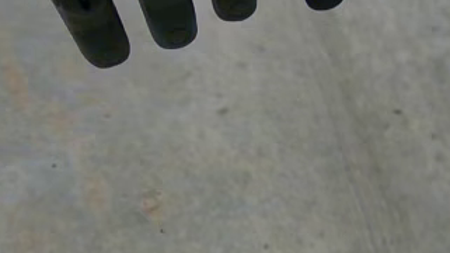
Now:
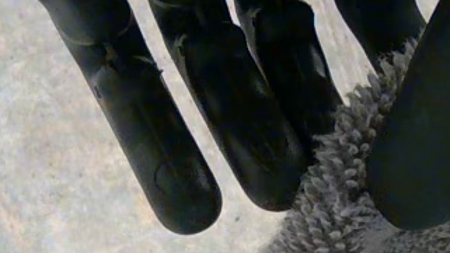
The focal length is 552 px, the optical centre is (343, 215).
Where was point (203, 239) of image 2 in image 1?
out of view
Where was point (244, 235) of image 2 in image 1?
out of view
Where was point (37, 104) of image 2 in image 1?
out of view
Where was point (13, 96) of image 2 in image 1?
out of view
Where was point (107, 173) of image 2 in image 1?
out of view
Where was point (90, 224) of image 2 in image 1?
out of view
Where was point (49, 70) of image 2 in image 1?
out of view
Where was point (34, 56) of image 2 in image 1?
out of view
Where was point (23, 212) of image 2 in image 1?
out of view
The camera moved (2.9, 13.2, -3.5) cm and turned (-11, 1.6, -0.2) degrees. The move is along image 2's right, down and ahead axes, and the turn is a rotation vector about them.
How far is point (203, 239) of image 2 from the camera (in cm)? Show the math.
In image 1: out of view, so can't triangulate
Estimated depth ≈ 71.5 cm
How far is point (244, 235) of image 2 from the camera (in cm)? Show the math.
In image 1: out of view, so can't triangulate
Estimated depth ≈ 72.7 cm
